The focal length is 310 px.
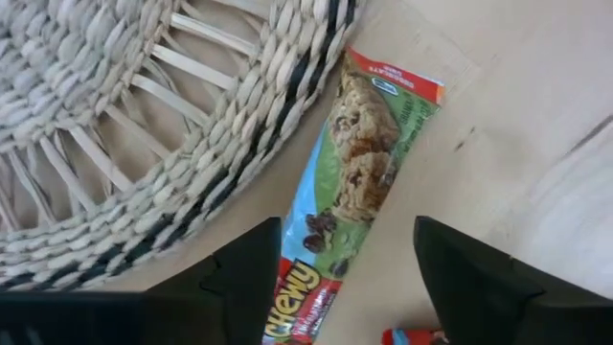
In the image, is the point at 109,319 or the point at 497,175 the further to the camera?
the point at 497,175

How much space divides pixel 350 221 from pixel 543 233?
90 mm

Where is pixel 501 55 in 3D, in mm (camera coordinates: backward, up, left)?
(-125, 49, -78)

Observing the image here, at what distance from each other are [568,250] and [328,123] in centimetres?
12.1

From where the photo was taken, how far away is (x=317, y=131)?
129mm

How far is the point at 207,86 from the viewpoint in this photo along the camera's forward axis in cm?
12.4

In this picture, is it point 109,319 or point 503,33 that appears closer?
point 109,319

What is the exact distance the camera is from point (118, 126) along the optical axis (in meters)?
0.13

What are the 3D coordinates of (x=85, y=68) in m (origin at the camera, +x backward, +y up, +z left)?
(-0.122, 0.043, 0.089)

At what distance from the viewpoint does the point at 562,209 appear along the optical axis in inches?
5.23

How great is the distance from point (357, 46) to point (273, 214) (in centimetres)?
7.8

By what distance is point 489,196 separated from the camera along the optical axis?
0.435 ft

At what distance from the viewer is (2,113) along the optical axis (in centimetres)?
12.4

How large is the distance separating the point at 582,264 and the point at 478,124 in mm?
79

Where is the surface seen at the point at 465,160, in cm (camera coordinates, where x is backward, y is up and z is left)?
(-13.1, 0.7, -6.6)

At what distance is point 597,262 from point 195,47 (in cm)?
19.4

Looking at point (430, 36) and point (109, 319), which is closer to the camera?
point (109, 319)

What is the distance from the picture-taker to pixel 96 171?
128 millimetres

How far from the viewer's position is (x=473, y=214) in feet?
0.44

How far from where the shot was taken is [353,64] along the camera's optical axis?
11.7 centimetres
